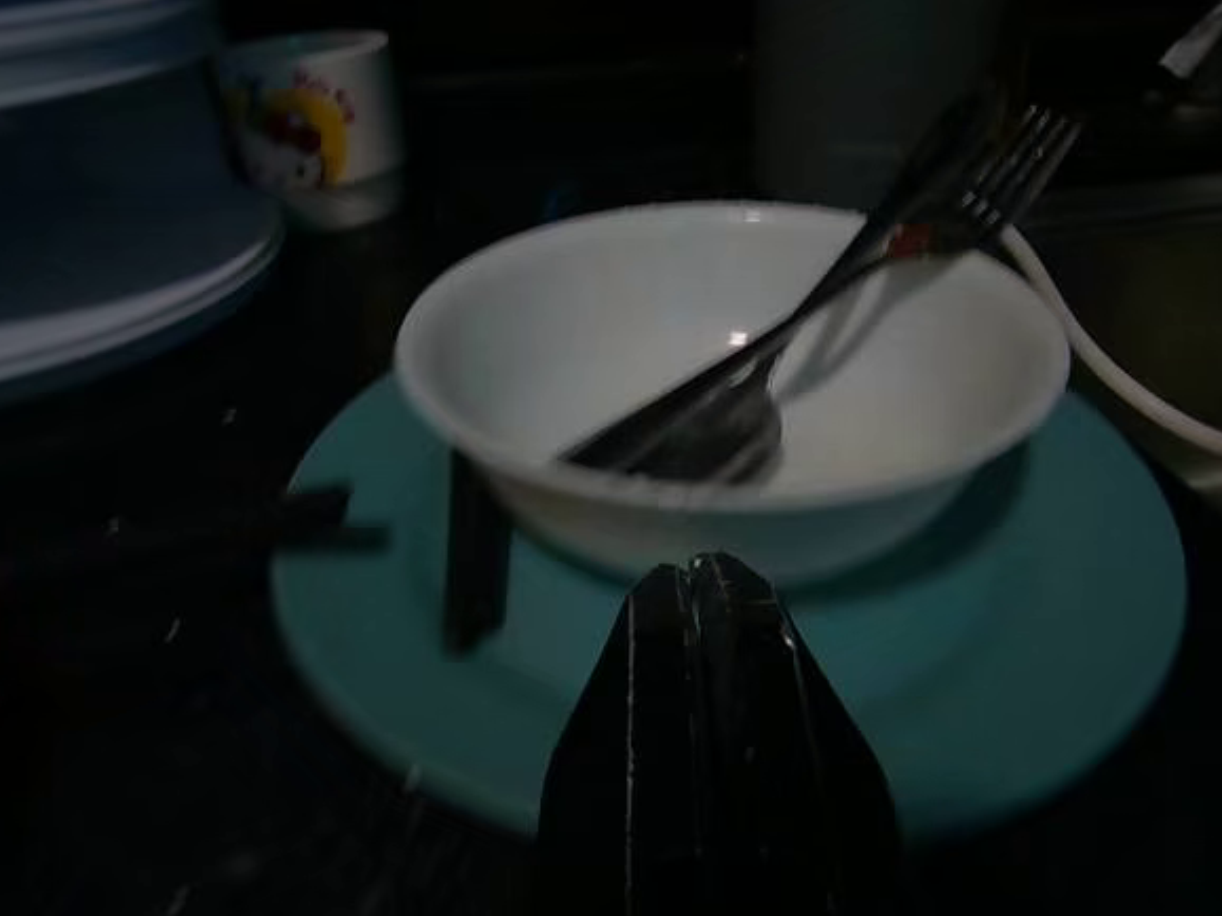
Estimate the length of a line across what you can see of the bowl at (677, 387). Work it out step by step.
True size: about 14.0 cm
Edge pixels: (398, 373), (1052, 408)
Size in the image = sqrt((1052 - 398)^2 + (408 - 373)^2) = 655 px
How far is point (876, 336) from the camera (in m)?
0.243
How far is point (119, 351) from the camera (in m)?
0.324
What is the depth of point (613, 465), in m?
0.218
